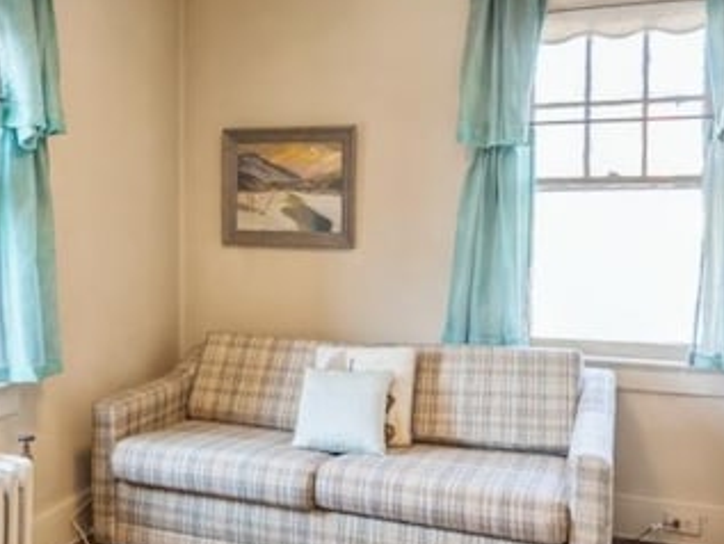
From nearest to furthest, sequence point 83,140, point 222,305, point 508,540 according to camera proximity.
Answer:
point 508,540 < point 83,140 < point 222,305

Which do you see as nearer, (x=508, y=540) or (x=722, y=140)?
(x=508, y=540)

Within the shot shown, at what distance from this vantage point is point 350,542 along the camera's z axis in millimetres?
2918

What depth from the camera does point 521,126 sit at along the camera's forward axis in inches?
137

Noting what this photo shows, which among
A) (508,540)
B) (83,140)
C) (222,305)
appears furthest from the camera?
(222,305)

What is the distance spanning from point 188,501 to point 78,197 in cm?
134

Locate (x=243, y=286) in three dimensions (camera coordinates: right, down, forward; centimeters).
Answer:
(-63, 7, 405)

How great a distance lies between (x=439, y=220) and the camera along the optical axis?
147 inches

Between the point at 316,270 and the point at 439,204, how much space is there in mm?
705

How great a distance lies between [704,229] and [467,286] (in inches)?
38.7

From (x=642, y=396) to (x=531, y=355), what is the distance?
1.83 ft

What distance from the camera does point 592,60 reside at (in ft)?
11.7

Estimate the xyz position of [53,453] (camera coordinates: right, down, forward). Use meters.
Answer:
(-1.28, 0.75, 3.18)

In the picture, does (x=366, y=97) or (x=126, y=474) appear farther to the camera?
(x=366, y=97)

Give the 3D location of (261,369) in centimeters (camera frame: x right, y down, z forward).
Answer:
(-48, 45, 366)

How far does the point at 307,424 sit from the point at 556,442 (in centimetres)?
99

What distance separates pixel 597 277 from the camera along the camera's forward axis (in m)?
3.65

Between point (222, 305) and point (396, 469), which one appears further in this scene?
point (222, 305)

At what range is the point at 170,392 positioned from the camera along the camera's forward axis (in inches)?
139

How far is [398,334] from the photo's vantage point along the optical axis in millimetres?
3844

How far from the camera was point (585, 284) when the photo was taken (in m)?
3.66

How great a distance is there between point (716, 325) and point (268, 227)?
6.71ft

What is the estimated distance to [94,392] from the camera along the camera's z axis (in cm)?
342
